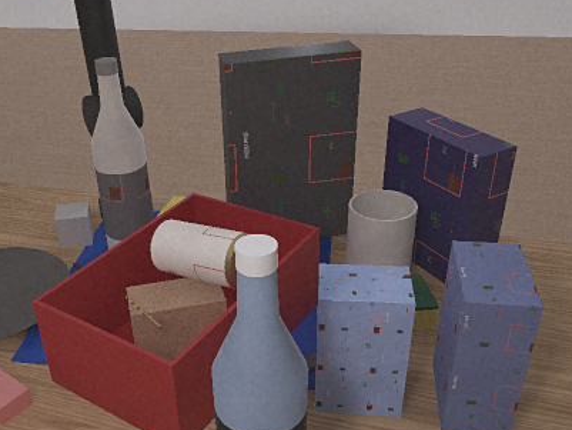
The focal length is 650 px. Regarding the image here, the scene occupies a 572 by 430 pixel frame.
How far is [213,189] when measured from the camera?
2925 mm

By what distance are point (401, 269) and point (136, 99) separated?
53.4cm

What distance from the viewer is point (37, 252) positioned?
3.176 feet

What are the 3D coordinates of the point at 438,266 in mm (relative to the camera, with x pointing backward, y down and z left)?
(-936, 72, -209)

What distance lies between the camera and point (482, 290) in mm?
631

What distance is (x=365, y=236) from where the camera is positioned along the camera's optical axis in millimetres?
879

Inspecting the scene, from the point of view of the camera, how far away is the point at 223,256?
72.6 centimetres

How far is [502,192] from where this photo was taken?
2.860ft

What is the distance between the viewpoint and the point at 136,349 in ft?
2.048

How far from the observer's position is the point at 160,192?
114.37 inches

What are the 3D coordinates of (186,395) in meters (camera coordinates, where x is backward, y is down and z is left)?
(-0.640, 0.181, 0.100)

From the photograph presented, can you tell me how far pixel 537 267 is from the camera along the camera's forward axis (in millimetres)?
973

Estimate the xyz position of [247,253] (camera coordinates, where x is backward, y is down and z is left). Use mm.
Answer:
(-446, 27, 27)

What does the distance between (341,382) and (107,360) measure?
249 millimetres
